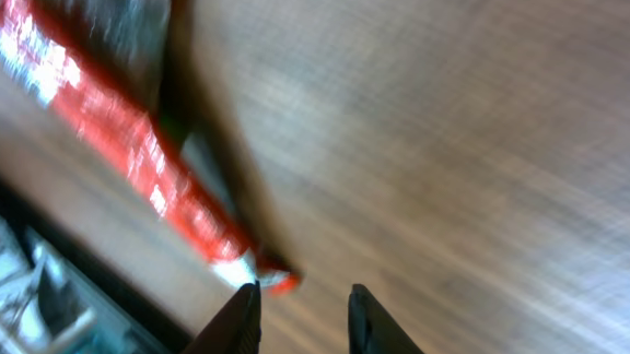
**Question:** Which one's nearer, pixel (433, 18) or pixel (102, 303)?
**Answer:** pixel (433, 18)

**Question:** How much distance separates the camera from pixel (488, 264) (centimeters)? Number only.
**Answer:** 9.9

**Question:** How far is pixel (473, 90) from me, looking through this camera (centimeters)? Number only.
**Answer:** 7.9

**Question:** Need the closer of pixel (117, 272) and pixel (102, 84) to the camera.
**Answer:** pixel (102, 84)

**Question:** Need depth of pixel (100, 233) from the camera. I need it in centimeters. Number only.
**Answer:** 24.8

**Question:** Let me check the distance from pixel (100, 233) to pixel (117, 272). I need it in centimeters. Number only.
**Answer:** 3.9

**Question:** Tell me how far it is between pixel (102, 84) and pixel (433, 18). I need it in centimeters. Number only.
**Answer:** 9.4

